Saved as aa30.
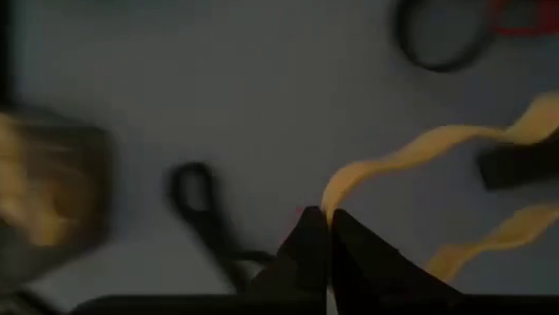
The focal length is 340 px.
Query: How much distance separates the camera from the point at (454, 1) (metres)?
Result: 0.182
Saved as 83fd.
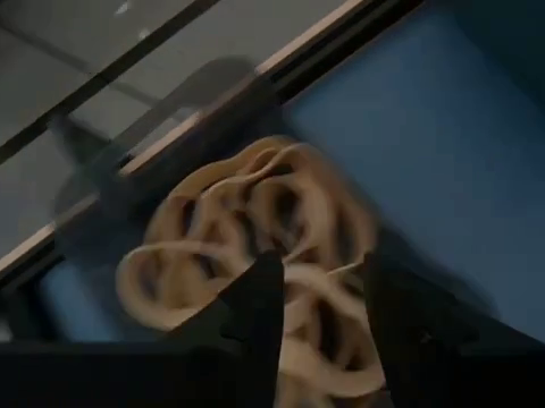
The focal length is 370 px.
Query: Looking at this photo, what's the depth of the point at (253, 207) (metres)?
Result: 0.225
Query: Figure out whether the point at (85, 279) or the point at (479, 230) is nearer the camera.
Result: point at (479, 230)
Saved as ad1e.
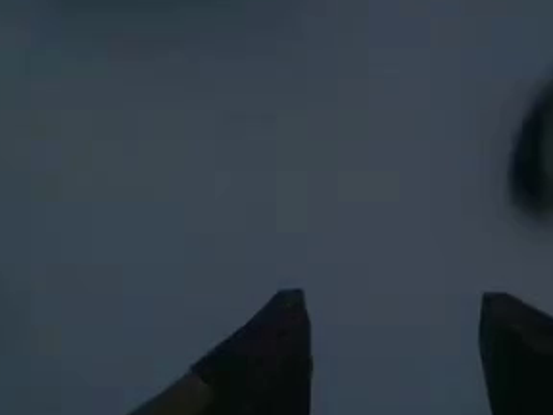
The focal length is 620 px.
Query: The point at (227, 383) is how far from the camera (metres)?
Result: 0.072
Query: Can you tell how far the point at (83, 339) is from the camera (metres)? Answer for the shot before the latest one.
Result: 0.259
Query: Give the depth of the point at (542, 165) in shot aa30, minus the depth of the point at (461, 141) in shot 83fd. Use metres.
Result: -0.075
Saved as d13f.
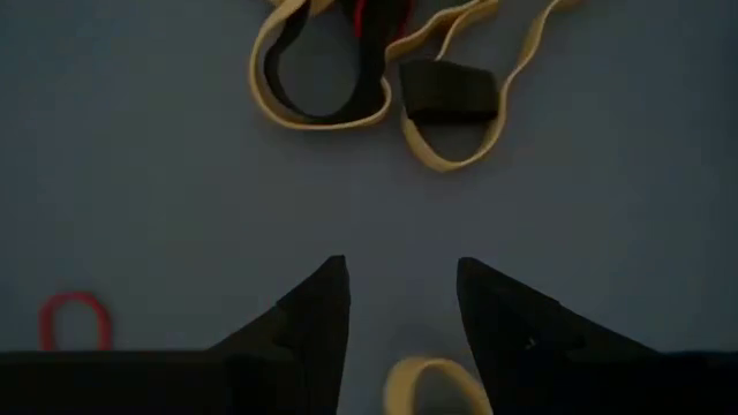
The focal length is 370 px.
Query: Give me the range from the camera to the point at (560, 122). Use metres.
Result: 0.196
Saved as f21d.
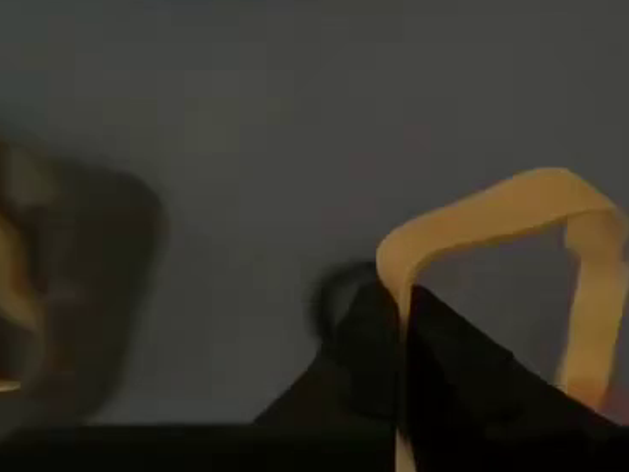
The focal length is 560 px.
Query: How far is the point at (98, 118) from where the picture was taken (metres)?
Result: 0.274
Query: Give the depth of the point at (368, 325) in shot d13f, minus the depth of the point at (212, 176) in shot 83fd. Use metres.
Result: -0.056
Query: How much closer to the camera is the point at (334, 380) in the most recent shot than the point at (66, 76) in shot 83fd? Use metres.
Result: 1.439
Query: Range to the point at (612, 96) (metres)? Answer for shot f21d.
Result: 0.214
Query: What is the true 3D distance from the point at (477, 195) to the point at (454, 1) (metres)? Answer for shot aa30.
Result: 0.109
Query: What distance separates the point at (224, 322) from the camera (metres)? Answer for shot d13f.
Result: 0.178
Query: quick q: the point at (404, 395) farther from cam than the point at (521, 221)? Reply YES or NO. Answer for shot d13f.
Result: NO
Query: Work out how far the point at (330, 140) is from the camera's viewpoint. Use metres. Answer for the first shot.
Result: 0.224
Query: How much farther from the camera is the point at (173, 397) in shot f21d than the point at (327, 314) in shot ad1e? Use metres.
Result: 0.050
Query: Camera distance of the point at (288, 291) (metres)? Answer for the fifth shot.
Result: 0.253
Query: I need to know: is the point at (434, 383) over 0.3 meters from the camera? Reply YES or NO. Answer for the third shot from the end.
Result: NO
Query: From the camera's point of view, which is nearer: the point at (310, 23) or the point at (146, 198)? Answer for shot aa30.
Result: point at (310, 23)
